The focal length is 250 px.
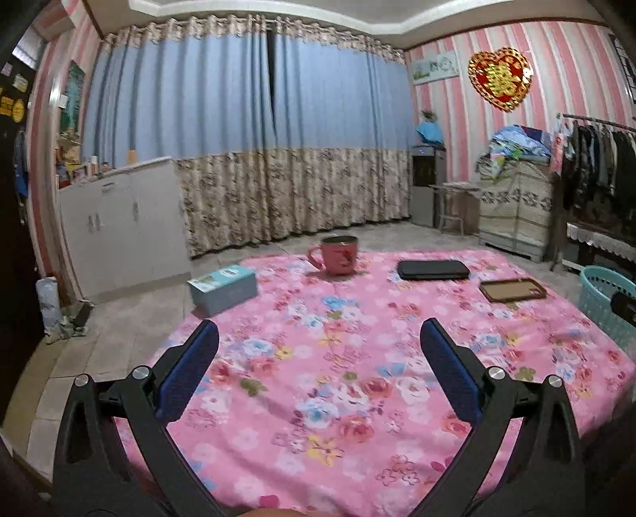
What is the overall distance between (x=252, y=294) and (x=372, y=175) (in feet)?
8.957

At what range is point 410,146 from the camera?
2939 millimetres

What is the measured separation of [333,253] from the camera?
0.481m

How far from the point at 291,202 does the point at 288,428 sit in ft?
8.025

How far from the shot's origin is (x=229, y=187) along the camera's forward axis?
7.157ft

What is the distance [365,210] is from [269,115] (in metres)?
1.580

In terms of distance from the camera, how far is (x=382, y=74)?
2522mm

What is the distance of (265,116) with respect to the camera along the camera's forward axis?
210.4 cm

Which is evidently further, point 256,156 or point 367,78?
point 367,78

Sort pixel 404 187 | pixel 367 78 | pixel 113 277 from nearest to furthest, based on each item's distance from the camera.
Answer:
pixel 113 277 < pixel 367 78 < pixel 404 187

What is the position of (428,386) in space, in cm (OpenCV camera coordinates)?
(11.3, 13.7, 20.8)

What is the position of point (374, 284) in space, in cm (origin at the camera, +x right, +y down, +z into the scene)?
(10.6, 5.8, 45.1)

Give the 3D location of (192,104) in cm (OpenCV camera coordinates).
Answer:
(-115.8, -137.7, 175.2)

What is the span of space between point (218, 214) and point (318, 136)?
1321mm

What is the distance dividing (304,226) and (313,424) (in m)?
2.527

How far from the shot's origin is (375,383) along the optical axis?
225 millimetres

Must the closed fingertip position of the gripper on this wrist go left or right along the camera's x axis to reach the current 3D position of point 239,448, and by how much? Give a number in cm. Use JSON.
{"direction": "left", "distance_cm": 6.7}

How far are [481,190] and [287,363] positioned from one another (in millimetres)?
2447

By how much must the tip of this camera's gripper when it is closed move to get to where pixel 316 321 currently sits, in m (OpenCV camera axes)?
(-0.003, 0.065, 0.220)

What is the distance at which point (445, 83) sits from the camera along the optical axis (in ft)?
7.388

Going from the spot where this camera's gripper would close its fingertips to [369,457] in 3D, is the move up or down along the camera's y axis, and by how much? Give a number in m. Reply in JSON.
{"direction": "down", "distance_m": 0.127}

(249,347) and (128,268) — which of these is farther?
(128,268)

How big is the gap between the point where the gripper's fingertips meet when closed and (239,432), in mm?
151

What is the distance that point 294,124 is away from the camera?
2.282 m

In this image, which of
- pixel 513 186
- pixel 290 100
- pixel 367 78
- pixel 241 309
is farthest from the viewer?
pixel 367 78

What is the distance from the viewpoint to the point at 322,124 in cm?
241.4

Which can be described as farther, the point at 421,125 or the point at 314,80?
the point at 421,125
